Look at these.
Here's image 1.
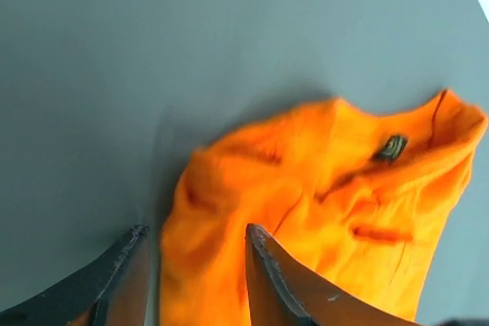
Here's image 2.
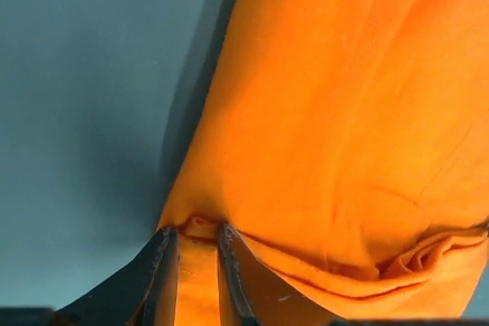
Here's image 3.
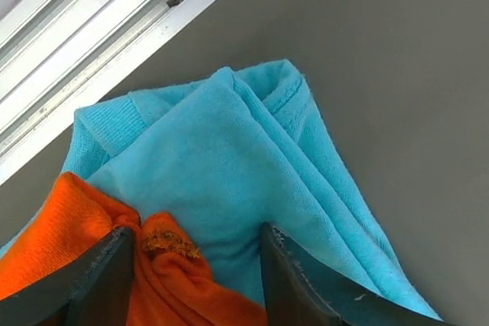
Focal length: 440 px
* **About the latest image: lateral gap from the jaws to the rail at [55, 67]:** 5.8 cm left.
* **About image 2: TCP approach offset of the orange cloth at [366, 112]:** 3.2 cm.
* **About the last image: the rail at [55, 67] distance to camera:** 17.7 cm.
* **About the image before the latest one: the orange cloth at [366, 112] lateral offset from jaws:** 5.8 cm right.
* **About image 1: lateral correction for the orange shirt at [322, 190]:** Right.
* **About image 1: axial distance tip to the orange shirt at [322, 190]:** 4.1 cm.
